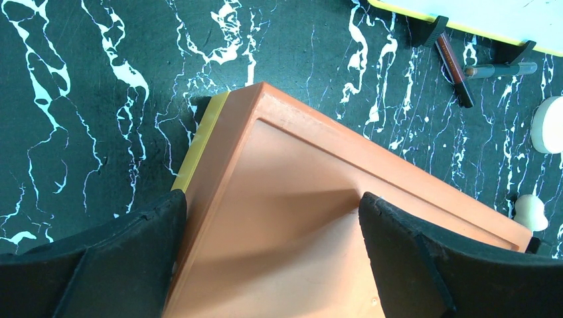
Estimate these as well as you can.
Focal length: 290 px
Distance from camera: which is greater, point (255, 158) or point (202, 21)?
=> point (202, 21)
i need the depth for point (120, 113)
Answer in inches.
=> 9.1
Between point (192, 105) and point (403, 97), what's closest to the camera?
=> point (192, 105)
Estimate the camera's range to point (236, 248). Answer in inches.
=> 5.0
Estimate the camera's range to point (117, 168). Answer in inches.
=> 9.3
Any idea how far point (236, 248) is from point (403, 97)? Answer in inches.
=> 11.2
